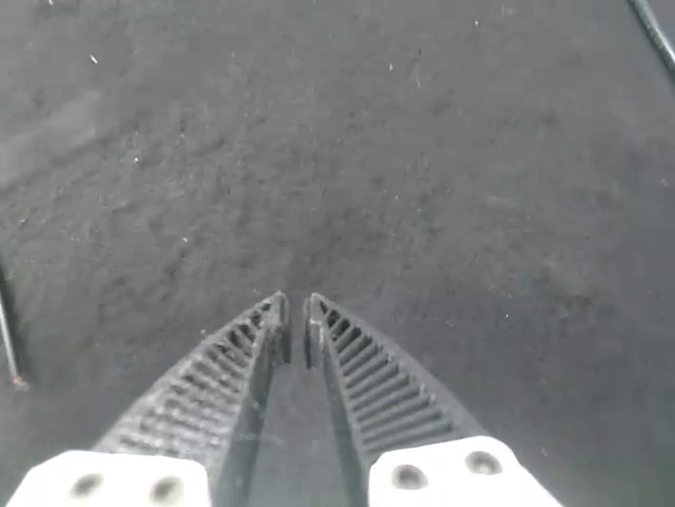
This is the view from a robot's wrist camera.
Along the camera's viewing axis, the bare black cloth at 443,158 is 20 centimeters out.
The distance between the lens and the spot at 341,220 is 20 centimeters.
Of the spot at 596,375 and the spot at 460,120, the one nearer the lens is the spot at 596,375.
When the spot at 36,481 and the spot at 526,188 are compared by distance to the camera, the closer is the spot at 36,481.
